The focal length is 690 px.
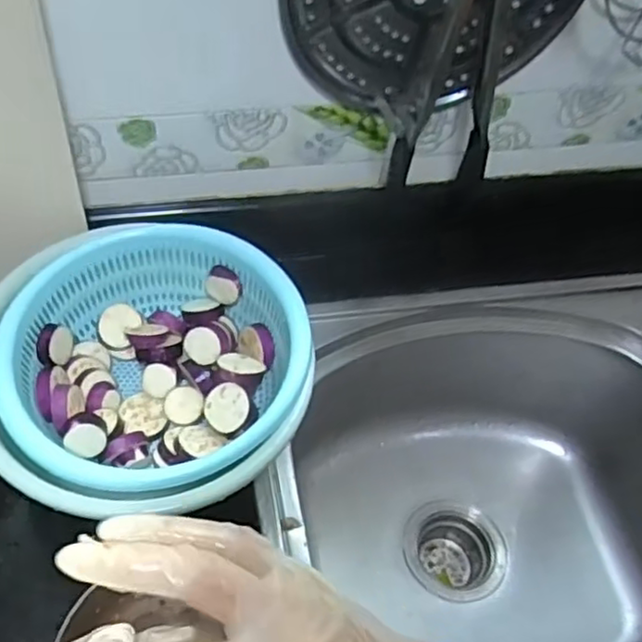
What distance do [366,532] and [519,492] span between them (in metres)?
0.19

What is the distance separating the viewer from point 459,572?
78.0cm

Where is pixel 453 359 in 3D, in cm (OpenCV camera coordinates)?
(14.9, 4.8, 79.8)

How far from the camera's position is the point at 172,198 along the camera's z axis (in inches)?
24.57

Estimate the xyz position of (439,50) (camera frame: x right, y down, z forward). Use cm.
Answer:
(8.4, -19.5, 53.1)

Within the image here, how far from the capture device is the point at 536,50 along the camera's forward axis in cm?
58.4

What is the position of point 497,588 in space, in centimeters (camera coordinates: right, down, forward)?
(18.1, 27.8, 70.2)

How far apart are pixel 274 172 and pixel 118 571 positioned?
1.507 feet

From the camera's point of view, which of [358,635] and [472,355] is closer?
[358,635]

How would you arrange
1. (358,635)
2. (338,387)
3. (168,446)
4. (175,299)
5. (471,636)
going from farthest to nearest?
(338,387), (471,636), (175,299), (168,446), (358,635)

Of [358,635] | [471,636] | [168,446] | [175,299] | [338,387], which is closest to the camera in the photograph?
[358,635]

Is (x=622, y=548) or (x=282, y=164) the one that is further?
(x=622, y=548)

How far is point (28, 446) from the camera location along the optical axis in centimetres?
44.8

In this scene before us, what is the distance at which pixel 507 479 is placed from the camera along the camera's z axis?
2.622 ft

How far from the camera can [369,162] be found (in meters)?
0.64

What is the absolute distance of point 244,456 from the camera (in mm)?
464

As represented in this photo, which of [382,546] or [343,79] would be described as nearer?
[343,79]

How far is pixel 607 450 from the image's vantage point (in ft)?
2.46

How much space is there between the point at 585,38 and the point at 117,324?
440 mm

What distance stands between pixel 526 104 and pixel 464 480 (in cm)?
40.7

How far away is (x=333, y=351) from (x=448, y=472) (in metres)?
0.23

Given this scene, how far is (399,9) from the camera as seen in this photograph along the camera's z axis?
1.730 feet

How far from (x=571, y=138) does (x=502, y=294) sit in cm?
18.0
